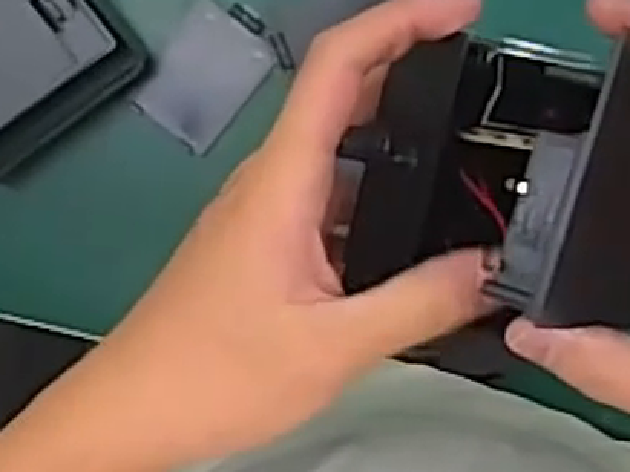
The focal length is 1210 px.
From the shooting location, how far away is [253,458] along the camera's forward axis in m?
0.405

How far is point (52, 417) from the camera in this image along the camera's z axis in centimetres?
34.6

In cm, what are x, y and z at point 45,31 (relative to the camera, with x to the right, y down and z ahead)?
(-11.2, -8.6, 52.5)

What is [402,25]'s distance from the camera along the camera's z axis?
32.7 centimetres

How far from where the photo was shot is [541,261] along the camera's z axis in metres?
0.303

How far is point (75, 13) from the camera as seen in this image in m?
0.526

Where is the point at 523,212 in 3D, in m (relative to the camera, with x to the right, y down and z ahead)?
(0.054, -0.006, 0.310)

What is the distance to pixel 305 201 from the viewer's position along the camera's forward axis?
0.330 m

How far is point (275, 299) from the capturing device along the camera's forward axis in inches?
12.98

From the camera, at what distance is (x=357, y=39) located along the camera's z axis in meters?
0.327

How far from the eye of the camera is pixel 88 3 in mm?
529

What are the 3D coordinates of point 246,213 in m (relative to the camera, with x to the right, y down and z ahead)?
(-0.018, -0.006, 0.332)
